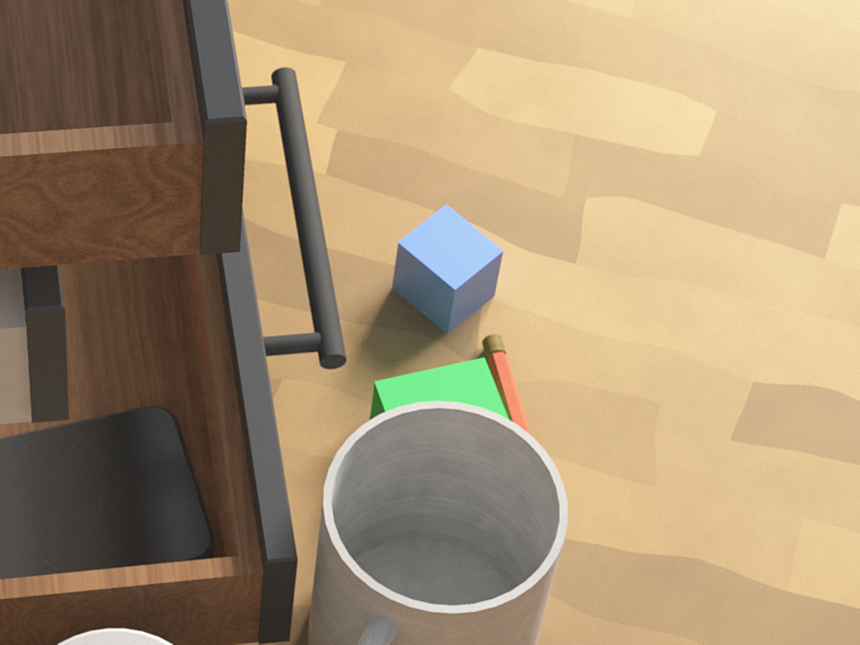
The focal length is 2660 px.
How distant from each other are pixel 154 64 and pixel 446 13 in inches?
17.11

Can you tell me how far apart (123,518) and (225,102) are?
316 mm

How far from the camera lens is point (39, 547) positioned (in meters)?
1.021

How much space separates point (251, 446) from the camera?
0.992 meters

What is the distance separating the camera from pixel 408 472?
3.354 feet

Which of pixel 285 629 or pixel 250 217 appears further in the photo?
pixel 250 217

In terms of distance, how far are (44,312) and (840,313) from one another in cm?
45.3

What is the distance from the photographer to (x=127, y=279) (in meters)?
1.107

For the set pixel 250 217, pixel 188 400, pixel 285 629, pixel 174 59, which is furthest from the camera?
pixel 250 217

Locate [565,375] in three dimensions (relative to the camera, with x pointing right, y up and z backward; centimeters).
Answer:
(5.7, -2.2, -112.4)

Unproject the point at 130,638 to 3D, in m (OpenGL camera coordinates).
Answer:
(-0.104, -0.110, -0.927)

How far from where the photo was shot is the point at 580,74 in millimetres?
1220

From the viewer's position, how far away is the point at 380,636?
945mm

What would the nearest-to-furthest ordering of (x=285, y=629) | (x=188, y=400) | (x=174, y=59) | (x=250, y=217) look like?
(x=174, y=59) → (x=285, y=629) → (x=188, y=400) → (x=250, y=217)

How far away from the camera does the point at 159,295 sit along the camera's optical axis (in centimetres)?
110.3

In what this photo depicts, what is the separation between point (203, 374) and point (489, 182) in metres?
0.184

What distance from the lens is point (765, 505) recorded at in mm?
1096

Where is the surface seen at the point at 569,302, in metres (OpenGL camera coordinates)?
(0.060, 0.008, -1.146)

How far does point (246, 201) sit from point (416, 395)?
13.9 centimetres

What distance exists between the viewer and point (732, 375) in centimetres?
113.2

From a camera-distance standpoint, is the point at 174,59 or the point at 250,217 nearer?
the point at 174,59

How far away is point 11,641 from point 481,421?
19.3cm
